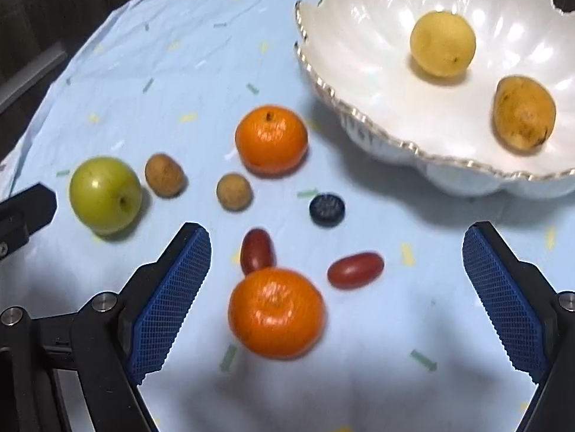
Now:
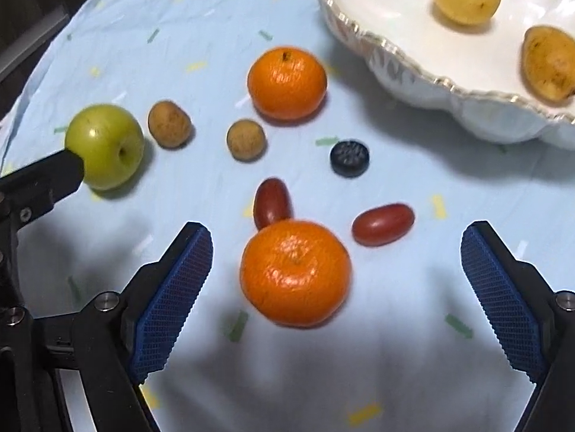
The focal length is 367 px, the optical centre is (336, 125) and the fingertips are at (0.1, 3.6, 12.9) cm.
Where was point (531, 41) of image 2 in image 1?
[501, 93]
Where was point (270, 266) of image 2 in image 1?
[253, 308]
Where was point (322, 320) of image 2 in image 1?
[298, 354]
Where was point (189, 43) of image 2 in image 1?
[182, 94]
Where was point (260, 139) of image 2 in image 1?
[246, 192]
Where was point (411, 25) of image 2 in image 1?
[389, 78]
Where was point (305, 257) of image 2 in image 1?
[284, 301]
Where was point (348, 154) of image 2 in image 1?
[325, 207]
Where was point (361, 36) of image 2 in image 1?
[335, 103]
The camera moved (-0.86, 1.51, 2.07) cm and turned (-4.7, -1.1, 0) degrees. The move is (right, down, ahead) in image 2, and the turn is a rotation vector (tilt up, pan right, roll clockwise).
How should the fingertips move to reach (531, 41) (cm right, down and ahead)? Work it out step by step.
In image 1: (501, 93)
Lens distortion: too large to triangulate
Depth by eye ≈ 22.4 cm
Right of the camera ≈ 13.5 cm
Down from the camera ≈ -5.8 cm
Offset = (right, down, depth) − fingertips = (13.5, -5.8, 22.4) − (0.1, 3.6, 12.9) = (13.4, -9.4, 9.5) cm
If I closed now, would that point be between the fingertips? no
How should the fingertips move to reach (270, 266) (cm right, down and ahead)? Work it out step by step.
In image 1: (253, 308)
Lens distortion: too large to triangulate
Depth by eye ≈ 12.8 cm
Right of the camera ≈ -2.5 cm
Down from the camera ≈ 5.3 cm
Offset = (right, down, depth) − fingertips = (-2.5, 5.3, 12.8) − (0.1, 3.6, 12.9) = (-2.6, 1.7, -0.1) cm
If I closed now, would that point be between the fingertips? maybe
